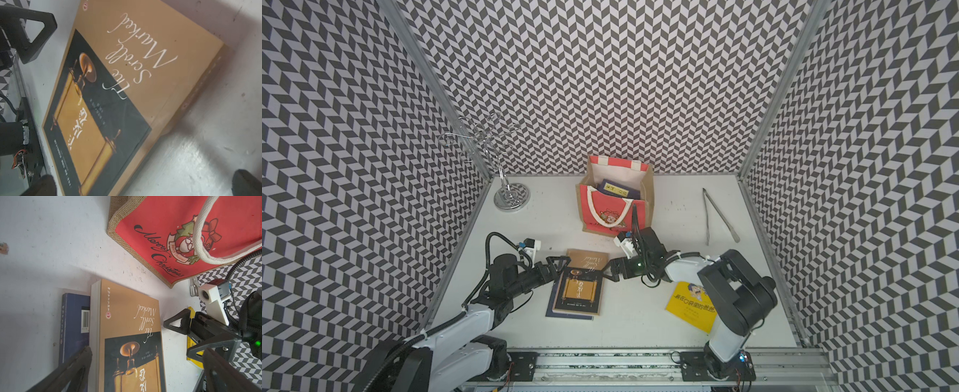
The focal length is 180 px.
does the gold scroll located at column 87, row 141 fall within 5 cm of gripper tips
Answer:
No.
